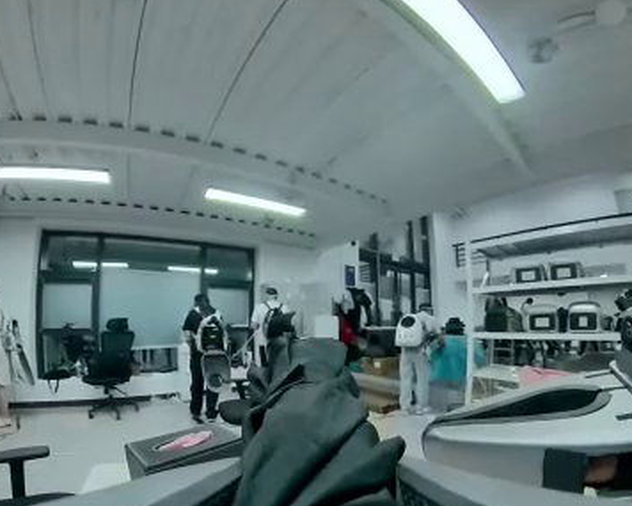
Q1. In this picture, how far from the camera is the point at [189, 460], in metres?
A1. about 0.341 m

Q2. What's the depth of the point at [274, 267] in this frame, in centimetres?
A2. about 511.6 cm

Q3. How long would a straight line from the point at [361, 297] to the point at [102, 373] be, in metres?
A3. about 4.806 m

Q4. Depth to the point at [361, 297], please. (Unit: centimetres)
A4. about 566.4 cm

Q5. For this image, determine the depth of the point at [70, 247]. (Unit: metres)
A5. about 3.319 m

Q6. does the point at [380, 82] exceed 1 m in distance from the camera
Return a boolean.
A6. true

